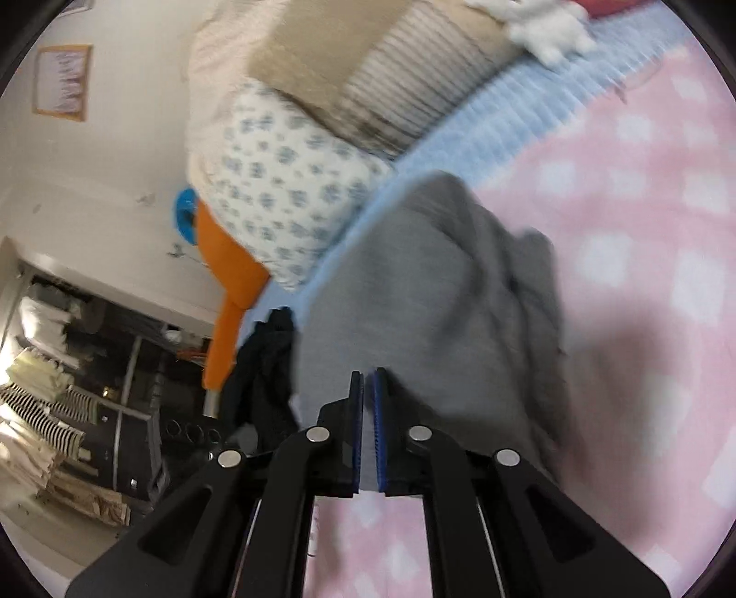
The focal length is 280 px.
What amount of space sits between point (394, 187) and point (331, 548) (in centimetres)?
48.9

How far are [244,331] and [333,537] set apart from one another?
1.019 meters

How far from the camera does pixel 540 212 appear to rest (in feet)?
0.582

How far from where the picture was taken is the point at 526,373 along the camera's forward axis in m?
0.131

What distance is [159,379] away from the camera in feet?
7.147

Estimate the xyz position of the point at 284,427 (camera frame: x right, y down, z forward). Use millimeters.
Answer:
(-144, 205, 441)

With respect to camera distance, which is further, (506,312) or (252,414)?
(252,414)

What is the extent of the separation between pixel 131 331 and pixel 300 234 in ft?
8.971

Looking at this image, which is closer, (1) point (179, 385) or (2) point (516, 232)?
(2) point (516, 232)

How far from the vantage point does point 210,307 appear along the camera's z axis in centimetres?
134.8

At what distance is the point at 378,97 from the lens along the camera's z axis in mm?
330

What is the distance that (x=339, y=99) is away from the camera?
13.87 inches

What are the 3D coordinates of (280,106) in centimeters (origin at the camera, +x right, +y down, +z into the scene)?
(-16.2, -37.6, 40.8)

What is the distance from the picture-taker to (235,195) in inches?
20.93

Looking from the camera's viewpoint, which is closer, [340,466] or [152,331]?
[340,466]

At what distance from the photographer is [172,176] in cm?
102.1

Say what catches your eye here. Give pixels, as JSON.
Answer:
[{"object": "grey garment", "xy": [427, 285]}]

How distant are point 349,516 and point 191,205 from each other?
1375 millimetres
